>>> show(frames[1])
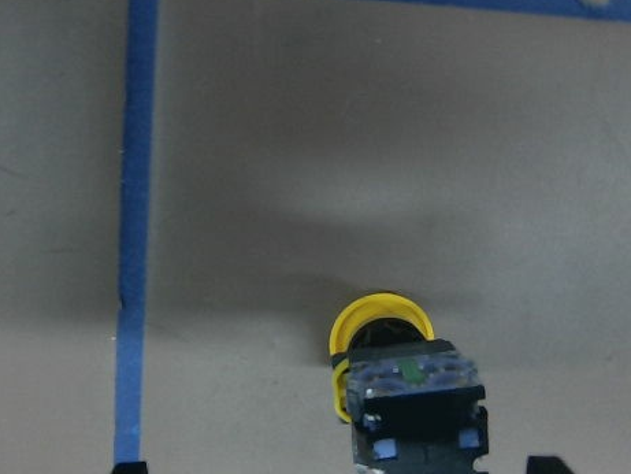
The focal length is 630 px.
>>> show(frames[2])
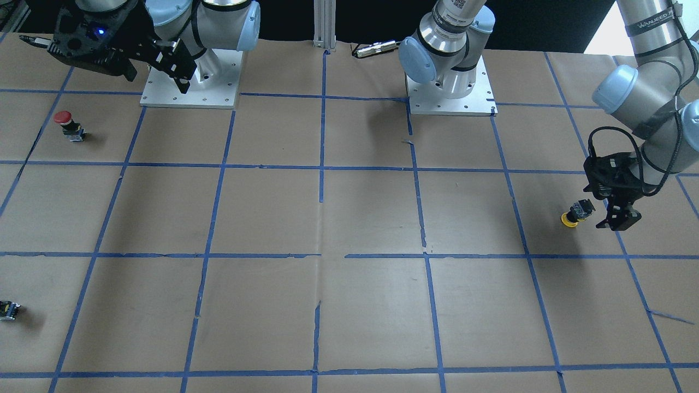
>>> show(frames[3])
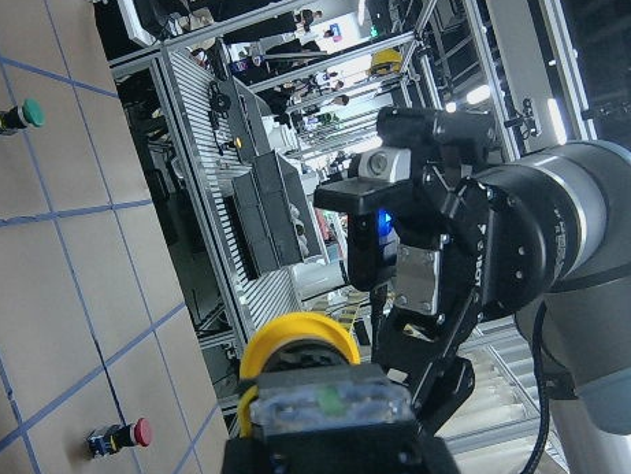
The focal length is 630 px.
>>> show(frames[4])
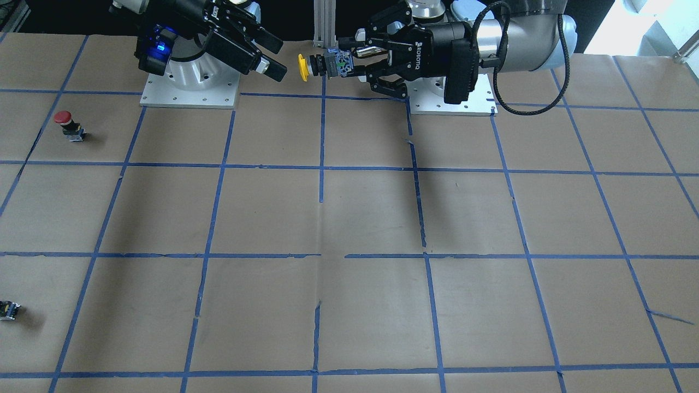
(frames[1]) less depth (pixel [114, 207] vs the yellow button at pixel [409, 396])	the yellow button at pixel [409, 396]
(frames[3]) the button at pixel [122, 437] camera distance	0.845 metres
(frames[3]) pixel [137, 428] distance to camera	0.846 metres
